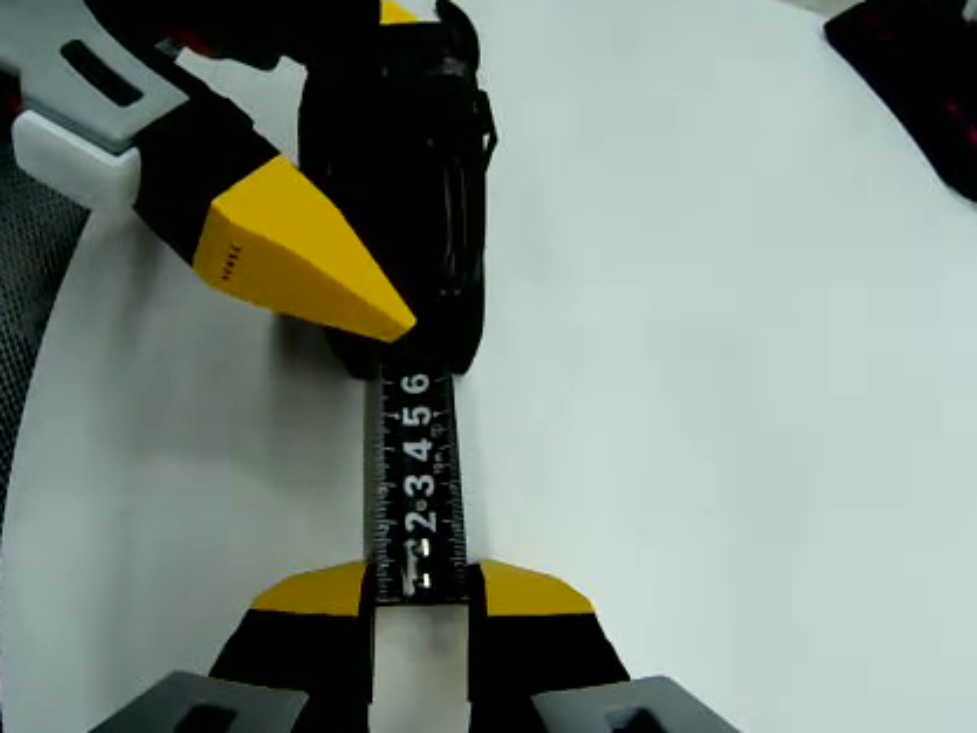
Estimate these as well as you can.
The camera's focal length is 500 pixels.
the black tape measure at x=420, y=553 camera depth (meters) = 0.108
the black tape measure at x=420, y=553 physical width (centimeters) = 2.3
